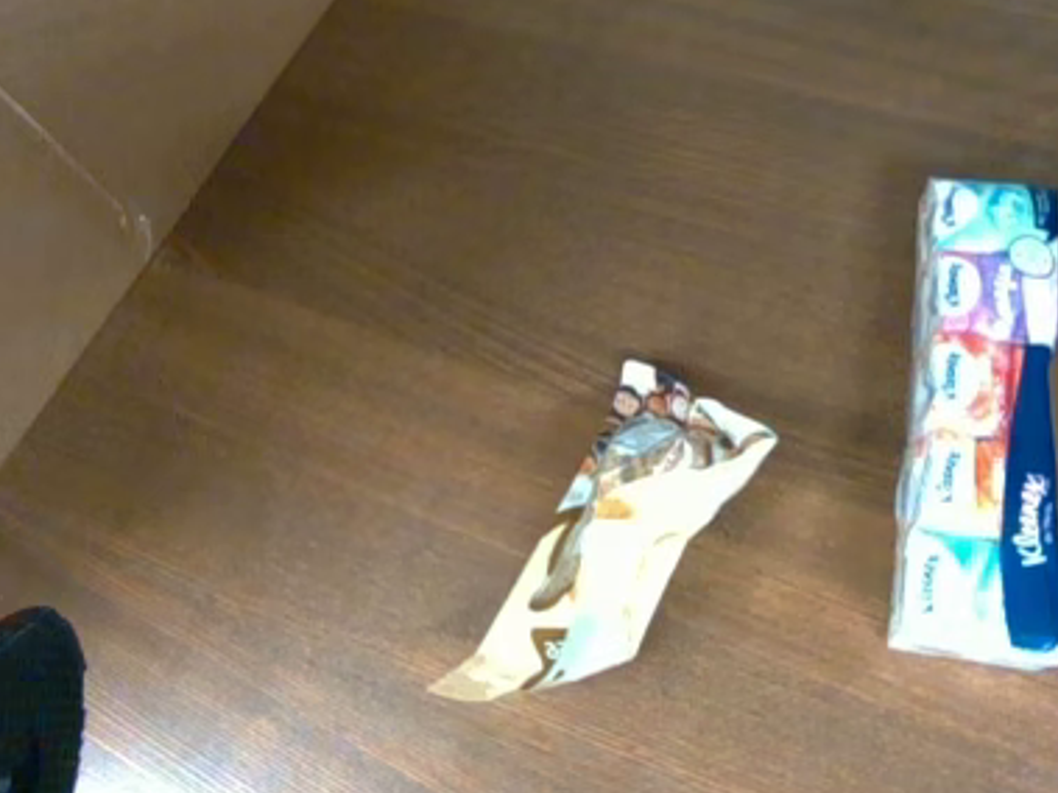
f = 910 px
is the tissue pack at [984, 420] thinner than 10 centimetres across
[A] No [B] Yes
[B] Yes
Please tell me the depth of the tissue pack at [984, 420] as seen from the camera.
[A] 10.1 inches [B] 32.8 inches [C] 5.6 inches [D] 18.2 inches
[D] 18.2 inches
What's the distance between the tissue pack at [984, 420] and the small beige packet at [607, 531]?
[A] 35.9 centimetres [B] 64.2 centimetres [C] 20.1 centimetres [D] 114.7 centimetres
[C] 20.1 centimetres
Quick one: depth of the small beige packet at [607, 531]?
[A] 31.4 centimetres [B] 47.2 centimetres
[B] 47.2 centimetres
